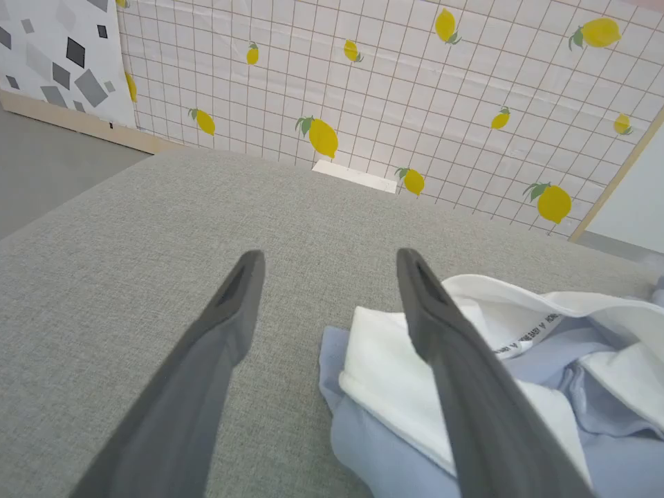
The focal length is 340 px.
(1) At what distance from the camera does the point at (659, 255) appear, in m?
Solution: 1.013 meters
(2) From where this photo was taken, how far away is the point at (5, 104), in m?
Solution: 1.029 meters
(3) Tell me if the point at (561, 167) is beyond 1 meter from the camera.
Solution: no
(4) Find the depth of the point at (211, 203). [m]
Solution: 0.301 meters
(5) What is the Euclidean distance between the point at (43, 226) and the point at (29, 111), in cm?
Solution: 118.2 centimeters
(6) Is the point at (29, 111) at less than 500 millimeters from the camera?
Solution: no
